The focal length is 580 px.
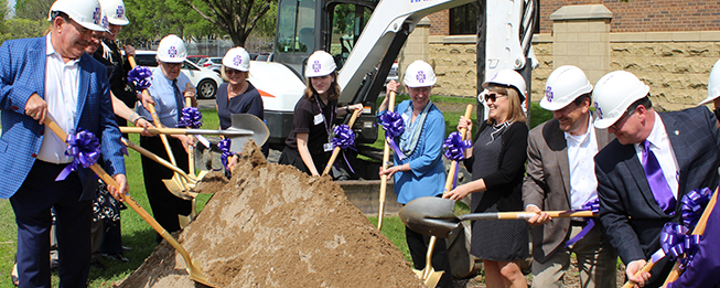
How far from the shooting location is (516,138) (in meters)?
3.69

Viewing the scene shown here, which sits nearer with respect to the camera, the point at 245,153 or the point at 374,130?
the point at 245,153

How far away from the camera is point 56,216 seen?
3.64 m

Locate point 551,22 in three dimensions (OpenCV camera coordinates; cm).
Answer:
(562, -355, 1696)

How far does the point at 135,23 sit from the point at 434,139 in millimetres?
58894

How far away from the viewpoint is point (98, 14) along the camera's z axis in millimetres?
3381

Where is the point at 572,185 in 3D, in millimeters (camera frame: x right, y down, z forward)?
(1237, 243, 3368)

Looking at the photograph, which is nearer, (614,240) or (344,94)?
(614,240)

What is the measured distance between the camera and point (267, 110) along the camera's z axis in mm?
8057

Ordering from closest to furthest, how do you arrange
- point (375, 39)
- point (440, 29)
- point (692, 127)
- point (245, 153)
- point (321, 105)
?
point (692, 127) < point (245, 153) < point (321, 105) < point (375, 39) < point (440, 29)

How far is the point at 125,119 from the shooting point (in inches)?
201

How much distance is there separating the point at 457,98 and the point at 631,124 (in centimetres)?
1606

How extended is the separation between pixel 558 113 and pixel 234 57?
301 cm

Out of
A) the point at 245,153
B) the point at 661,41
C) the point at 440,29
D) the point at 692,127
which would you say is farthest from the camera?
the point at 440,29

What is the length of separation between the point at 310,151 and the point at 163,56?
1.51 metres

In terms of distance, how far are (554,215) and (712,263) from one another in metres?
1.09

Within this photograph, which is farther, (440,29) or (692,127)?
(440,29)

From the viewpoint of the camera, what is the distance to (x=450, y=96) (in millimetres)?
19487

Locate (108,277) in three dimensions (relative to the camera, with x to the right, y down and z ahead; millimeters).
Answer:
(-2080, 1105, 4902)

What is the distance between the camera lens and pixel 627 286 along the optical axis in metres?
2.79

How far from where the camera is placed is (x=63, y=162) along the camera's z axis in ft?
11.4

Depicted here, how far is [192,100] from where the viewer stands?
578 centimetres

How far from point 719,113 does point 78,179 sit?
11.3 feet
